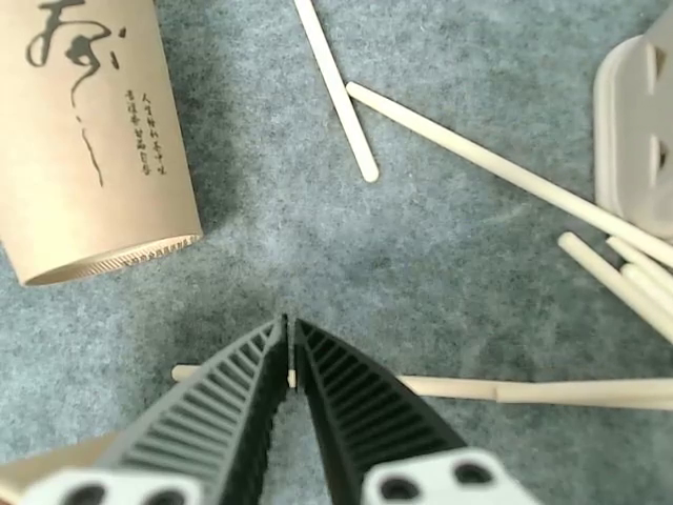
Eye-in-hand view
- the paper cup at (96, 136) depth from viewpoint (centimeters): 11.4
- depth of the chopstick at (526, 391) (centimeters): 13.8
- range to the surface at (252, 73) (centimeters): 16.0
